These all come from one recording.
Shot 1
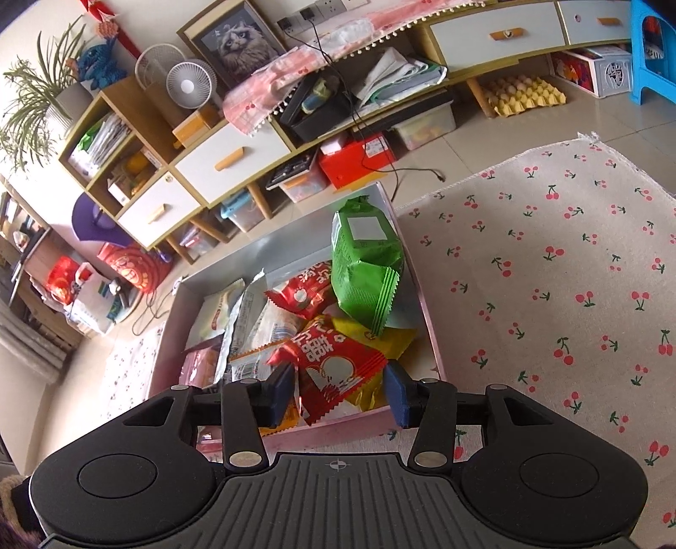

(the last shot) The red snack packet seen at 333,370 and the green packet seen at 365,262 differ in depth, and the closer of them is the red snack packet.
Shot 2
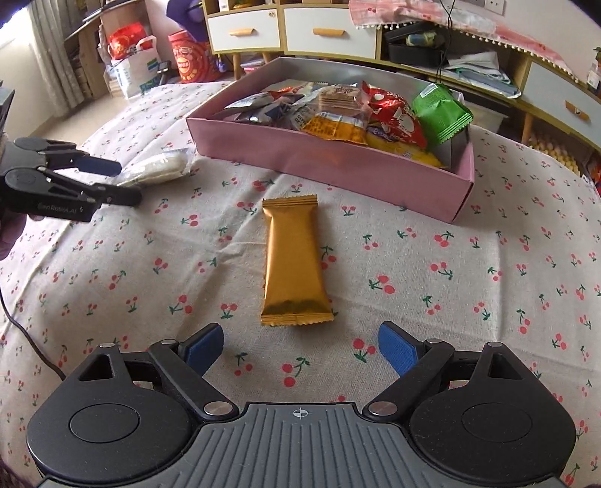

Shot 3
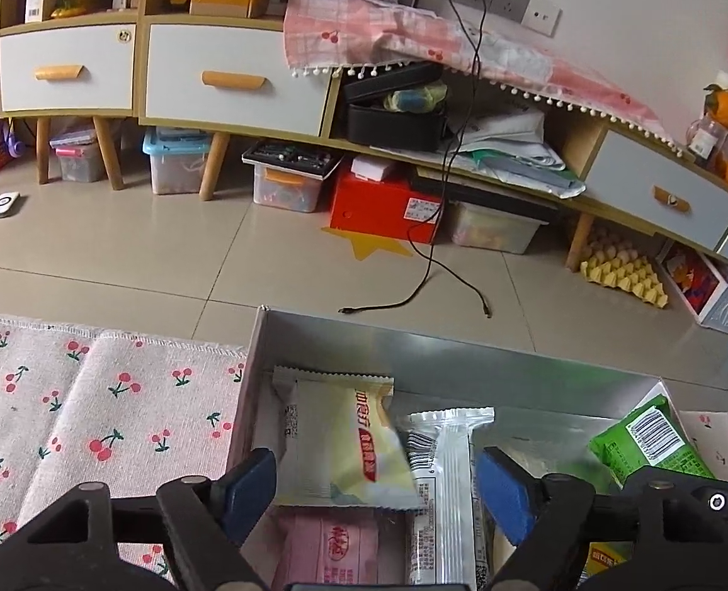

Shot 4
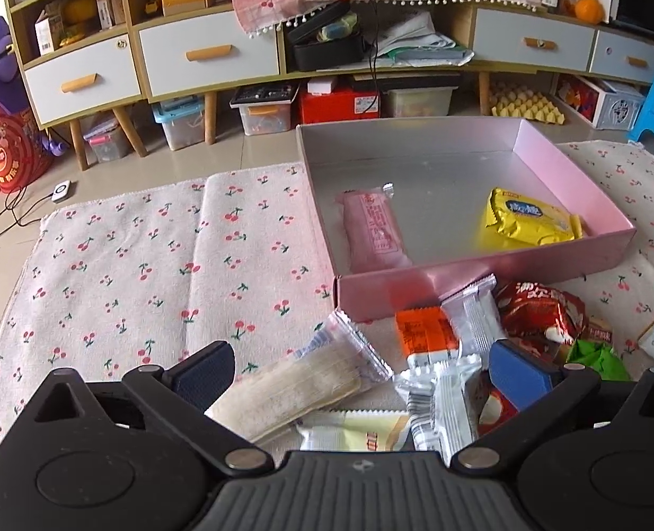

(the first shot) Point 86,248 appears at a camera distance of 138cm.
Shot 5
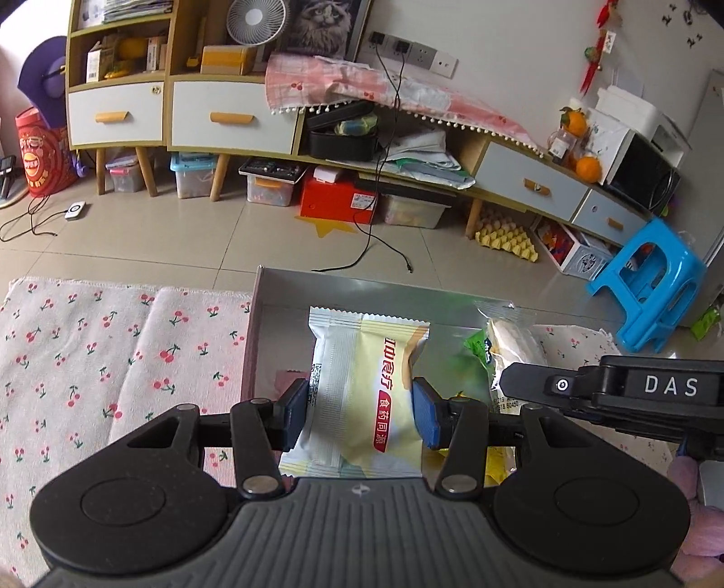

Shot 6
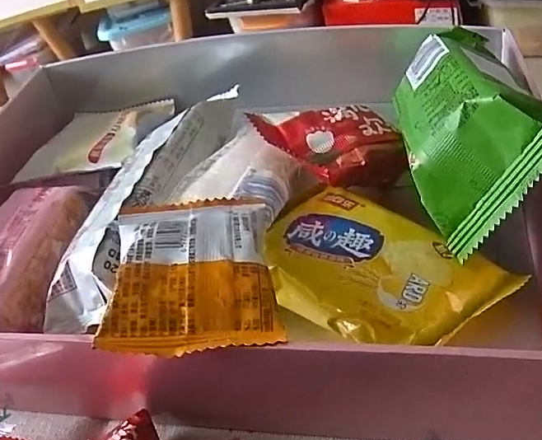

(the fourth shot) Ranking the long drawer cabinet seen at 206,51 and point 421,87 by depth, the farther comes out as point 421,87.
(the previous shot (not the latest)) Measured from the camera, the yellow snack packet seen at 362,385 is 14cm away.
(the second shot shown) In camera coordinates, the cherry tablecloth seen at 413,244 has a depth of 19cm.
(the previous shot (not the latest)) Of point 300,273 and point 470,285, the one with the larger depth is point 470,285.
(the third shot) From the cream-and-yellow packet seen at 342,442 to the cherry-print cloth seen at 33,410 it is 16cm.
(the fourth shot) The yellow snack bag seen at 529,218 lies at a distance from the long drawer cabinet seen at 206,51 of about 90cm.
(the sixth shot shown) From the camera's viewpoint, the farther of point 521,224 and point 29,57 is point 29,57.
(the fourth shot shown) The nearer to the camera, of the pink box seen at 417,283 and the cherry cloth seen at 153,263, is the pink box.
